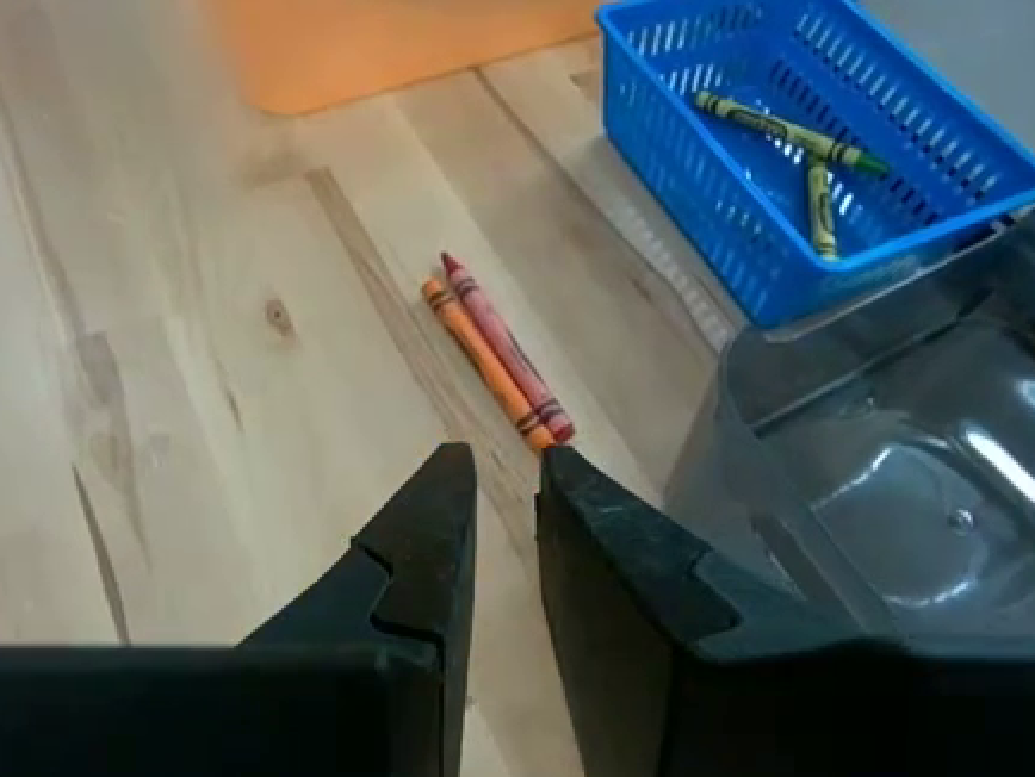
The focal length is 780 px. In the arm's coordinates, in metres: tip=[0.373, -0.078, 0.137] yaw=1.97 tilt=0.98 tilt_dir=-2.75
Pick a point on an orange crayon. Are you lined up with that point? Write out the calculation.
Orange crayon: at (442, 301)
Spot straight below the gripper: (476, 702)
Error right in the image ≈ -0.012 m
Error up in the image ≈ 0.140 m
Image right, in the arm's axes = (cos(yaw), sin(yaw)) = (cos(1.97), sin(1.97)) = (-0.389, 0.921)
Image up, in the arm's axes = (-sin(yaw), cos(yaw)) = (-0.921, -0.389)
Move = error right · image right + error up · image up = -0.012 · (-0.389, 0.921) + 0.140 · (-0.921, -0.389) = (-0.124, -0.066) m
Goal = tip + move = (0.373, -0.078) + (-0.124, -0.066) = (0.249, -0.144) m
Length of the move = √((-0.124)² + (-0.066)²) = 0.140 m
Lined up (within 0.02 m)? 0.140 ≥ 0.02, so no
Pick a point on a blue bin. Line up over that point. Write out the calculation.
Blue bin: at (761, 39)
Spot straight below the gripper: (476, 702)
Error right in the image ≈ 0.137 m
Error up in the image ≈ 0.284 m
Image right, in the arm's axes = (cos(yaw), sin(yaw)) = (cos(1.97), sin(1.97)) = (-0.389, 0.921)
Image up, in the arm's axes = (-sin(yaw), cos(yaw)) = (-0.921, -0.389)
Move = error right · image right + error up · image up = 0.137 · (-0.389, 0.921) + 0.284 · (-0.921, -0.389) = (-0.315, 0.016) m
Goal = tip + move = (0.373, -0.078) + (-0.315, 0.016) = (0.058, -0.062) m
Length of the move = √((-0.315)² + 0.016²) = 0.315 m
Lined up before the move (within 0.02 m)? 0.315 ≥ 0.02, so no
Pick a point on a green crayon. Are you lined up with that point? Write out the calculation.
Green crayon: at (835, 151)
Spot straight below the gripper: (476, 702)
Error right in the image ≈ 0.158 m
Error up in the image ≈ 0.219 m
Image right, in the arm's axes = (cos(yaw), sin(yaw)) = (cos(1.97), sin(1.97)) = (-0.389, 0.921)
Image up, in the arm's axes = (-sin(yaw), cos(yaw)) = (-0.921, -0.389)
Move = error right · image right + error up · image up = 0.158 · (-0.389, 0.921) + 0.219 · (-0.921, -0.389) = (-0.263, 0.060) m
Goal = tip + move = (0.373, -0.078) + (-0.263, 0.060) = (0.110, -0.018) m
Length of the move = √((-0.263)² + 0.060²) = 0.270 m
Lined up (within 0.02 m)? 0.270 ≥ 0.02, so no
